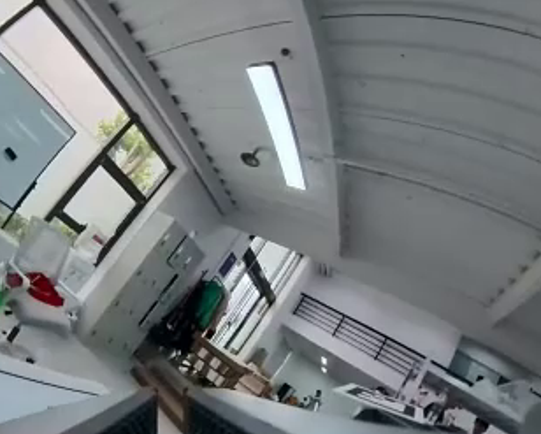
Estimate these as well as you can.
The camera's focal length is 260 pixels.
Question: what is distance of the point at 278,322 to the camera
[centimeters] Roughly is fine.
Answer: 527

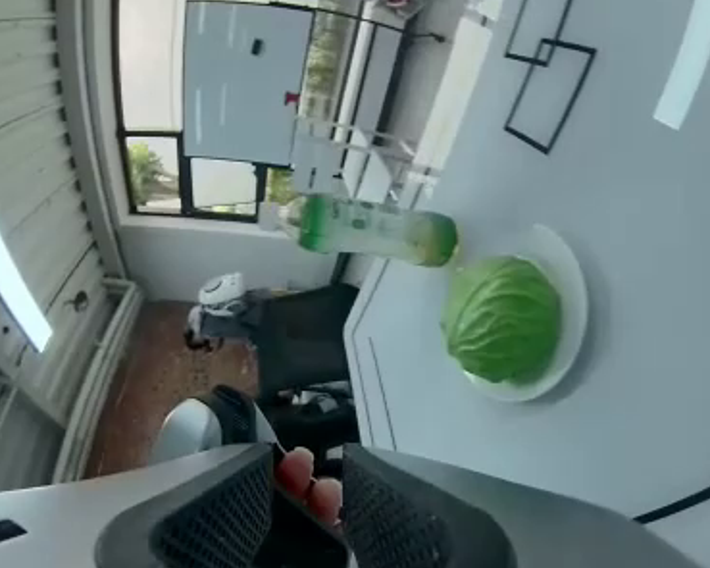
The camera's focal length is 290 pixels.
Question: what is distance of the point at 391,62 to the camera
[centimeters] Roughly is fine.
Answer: 209

